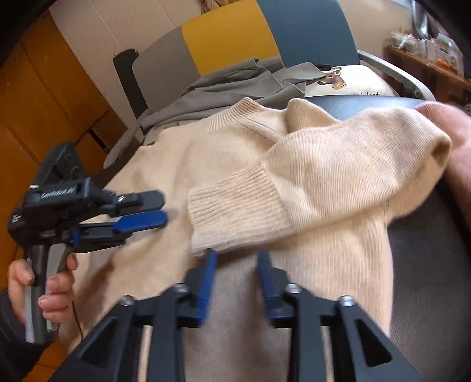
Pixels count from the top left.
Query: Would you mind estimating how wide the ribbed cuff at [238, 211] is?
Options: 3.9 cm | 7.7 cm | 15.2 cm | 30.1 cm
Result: 7.7 cm
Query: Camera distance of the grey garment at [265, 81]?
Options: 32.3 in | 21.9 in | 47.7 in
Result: 21.9 in
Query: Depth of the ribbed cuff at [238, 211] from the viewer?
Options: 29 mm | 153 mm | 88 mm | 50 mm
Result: 153 mm
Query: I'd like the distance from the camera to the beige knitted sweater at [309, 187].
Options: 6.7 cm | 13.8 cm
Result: 13.8 cm
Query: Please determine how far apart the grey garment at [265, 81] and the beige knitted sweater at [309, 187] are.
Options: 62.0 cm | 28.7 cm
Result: 62.0 cm
